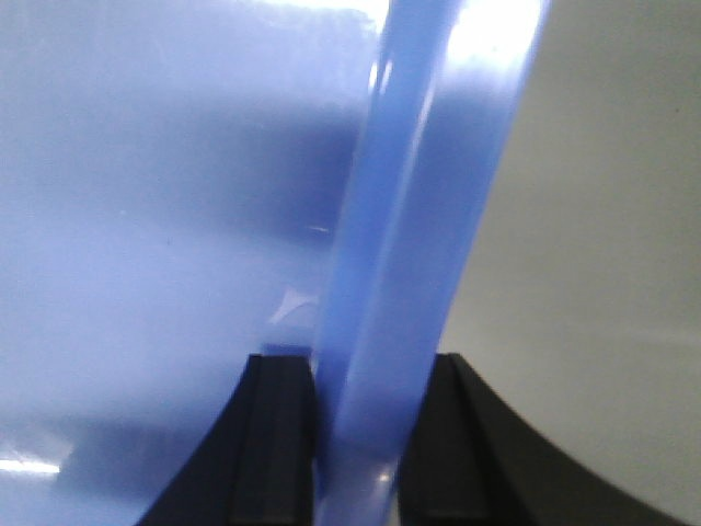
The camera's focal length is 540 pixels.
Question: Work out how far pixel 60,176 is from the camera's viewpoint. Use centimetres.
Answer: 13.5 centimeters

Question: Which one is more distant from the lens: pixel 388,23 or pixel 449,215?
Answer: pixel 388,23

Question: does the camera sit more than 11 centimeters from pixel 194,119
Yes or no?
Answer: yes

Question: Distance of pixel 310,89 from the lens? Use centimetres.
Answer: 13.1 centimeters

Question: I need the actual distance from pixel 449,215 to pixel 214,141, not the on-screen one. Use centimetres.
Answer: 7.3 centimeters

